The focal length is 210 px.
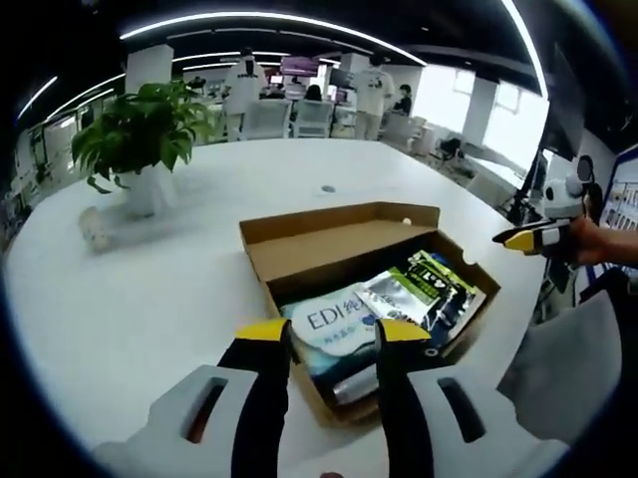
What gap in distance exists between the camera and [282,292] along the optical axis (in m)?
0.219

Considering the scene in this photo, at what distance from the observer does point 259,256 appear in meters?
0.277

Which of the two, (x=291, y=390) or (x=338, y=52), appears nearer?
(x=291, y=390)

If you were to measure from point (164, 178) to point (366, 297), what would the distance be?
486mm

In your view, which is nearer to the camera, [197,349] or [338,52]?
[197,349]

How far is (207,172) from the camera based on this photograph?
585 millimetres

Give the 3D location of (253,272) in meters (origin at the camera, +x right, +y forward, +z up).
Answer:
(-0.118, 0.318, -0.064)

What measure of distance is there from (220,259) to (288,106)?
6.479 feet

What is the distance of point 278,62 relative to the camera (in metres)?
4.861

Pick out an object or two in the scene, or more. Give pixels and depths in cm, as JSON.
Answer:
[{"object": "soft pack", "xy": [339, 321], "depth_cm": 20.7}, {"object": "shoe box", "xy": [299, 289], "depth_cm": 23.0}]

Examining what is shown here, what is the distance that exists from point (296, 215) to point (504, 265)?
1.814ft

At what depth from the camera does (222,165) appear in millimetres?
639

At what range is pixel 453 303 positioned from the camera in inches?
9.23

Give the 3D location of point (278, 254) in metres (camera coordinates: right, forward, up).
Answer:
(-0.067, 0.283, -0.031)

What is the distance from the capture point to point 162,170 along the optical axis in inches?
13.82

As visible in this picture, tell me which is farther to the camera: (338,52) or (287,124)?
(338,52)

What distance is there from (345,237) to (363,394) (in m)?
0.239

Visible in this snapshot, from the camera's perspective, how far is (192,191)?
0.485 metres
